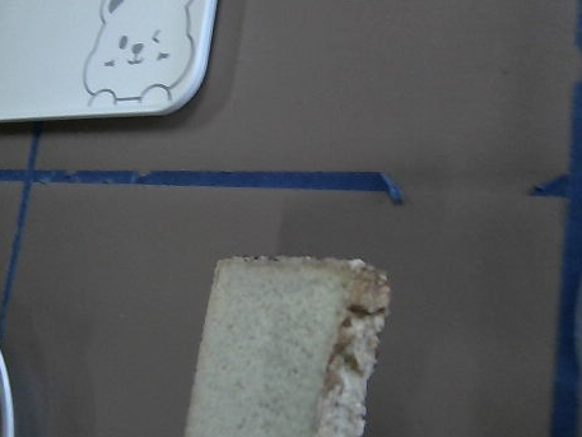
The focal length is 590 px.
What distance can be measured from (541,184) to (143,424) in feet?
0.858

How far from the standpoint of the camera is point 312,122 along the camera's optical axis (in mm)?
330

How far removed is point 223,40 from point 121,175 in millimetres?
118

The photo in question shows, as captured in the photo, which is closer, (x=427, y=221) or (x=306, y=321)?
(x=306, y=321)

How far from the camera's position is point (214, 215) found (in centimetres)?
35.6

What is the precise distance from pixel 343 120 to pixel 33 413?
0.984ft

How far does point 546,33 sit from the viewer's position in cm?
27.2

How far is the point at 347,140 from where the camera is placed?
12.48 inches

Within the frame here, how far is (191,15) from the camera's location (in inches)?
15.52

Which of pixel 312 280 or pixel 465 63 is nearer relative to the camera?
pixel 312 280

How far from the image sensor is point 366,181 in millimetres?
307

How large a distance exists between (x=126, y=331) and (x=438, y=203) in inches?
8.50

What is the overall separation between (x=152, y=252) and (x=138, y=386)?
8.4cm

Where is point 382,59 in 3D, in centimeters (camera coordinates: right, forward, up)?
(4.9, 31.4, 8.5)

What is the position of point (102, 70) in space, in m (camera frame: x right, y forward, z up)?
(-0.143, 0.438, 0.112)

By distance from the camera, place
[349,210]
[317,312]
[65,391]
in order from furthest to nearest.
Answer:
[65,391]
[349,210]
[317,312]

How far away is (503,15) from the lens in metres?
0.284

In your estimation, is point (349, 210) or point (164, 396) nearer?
point (349, 210)

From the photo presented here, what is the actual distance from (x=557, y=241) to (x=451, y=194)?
5.0cm

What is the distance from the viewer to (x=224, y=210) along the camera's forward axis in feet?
1.158

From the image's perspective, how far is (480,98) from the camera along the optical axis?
0.283 metres

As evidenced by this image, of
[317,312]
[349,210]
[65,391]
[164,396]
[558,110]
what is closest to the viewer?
[317,312]

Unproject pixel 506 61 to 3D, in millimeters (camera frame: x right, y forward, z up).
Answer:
(100, 279, 73)
